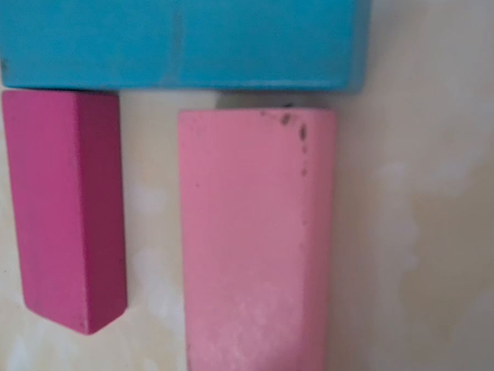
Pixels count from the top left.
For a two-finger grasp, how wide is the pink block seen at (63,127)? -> 3.1 cm
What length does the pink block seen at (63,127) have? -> 5.9 cm
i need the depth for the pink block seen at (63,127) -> 8.9 cm
